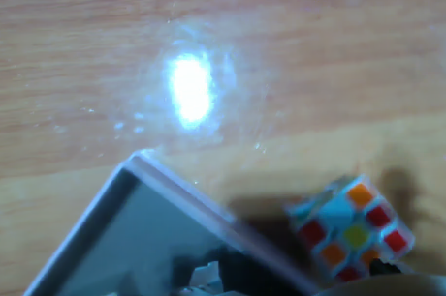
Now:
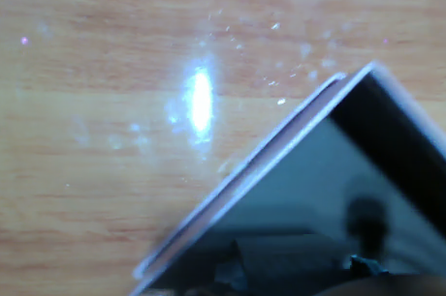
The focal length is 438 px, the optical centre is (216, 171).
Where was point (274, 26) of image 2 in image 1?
[90, 110]
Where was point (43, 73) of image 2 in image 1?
out of view
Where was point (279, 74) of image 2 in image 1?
[102, 146]
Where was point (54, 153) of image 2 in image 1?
out of view
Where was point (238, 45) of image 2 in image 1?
[61, 130]
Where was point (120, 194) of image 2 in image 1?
out of view
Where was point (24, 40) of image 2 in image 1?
out of view
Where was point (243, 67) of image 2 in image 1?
[71, 146]
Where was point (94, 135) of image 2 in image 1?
out of view
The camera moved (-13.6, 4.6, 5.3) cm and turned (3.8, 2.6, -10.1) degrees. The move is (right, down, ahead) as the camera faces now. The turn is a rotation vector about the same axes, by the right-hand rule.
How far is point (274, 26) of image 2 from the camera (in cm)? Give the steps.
Same point in image 1: (90, 110)
Lens distortion: small
Without the rotation = (90, 110) rotated by (-3.8, -2.6, 10.1) degrees = (80, 116)
Shift in x = 80 - 274 = -194 px
Pixels from centre = 80 - 216 = -136 px
Depth = (focal length * move right - pixels from centre * move ahead) / shift = (438 * (-13.6) - (-136) * 5.3) / (-194) = (-5956.8 - (-720.8)) / (-194) = -5236 / (-194) = 27.0 cm
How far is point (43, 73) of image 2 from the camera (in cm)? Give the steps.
Same point in image 1: out of view, so can't triangulate
Depth: about 26.1 cm
